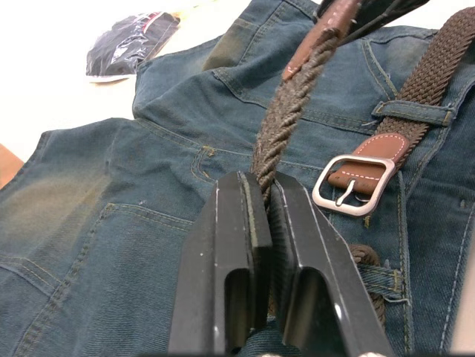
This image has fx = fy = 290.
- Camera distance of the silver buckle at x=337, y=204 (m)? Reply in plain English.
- The camera sees the silver buckle at x=337, y=204 at a depth of 0.178 metres.
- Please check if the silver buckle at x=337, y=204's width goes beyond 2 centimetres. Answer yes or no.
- Yes
